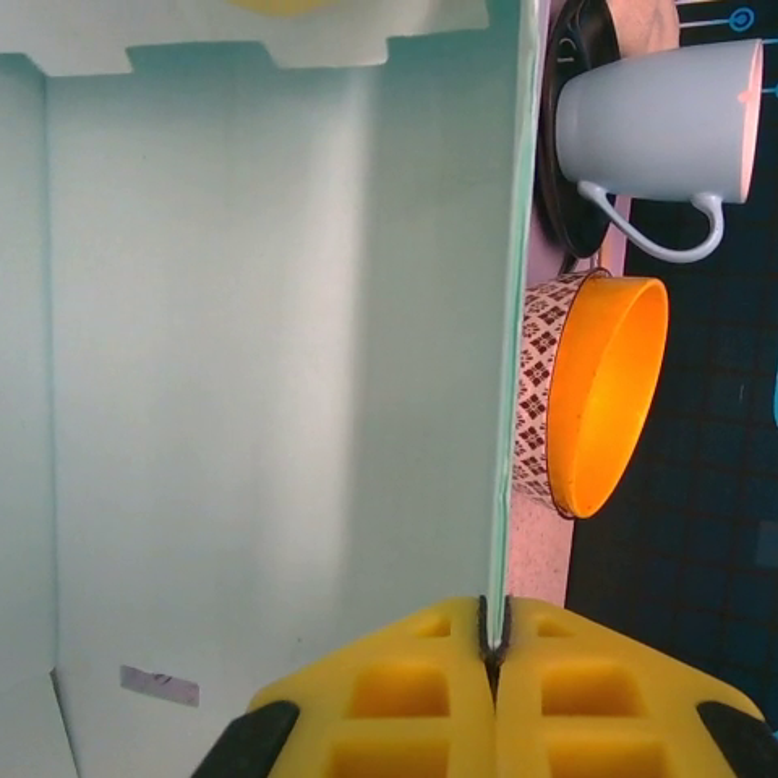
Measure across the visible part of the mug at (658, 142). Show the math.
True size ≈ 10.7 cm
Edges: (658, 54), (658, 258)
Size in the image = 258 - 54 = 204 px
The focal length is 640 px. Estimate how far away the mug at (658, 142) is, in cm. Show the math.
Depth = focal length × true size / size in the image = 640 × 10.7 / 204 = 33.6 cm
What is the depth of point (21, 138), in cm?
12.3
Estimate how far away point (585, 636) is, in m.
0.08
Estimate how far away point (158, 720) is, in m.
0.16
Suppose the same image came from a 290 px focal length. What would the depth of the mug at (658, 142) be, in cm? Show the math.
Depth = focal length × true size / size in the image = 290 × 10.7 / 204 = 15.2 cm
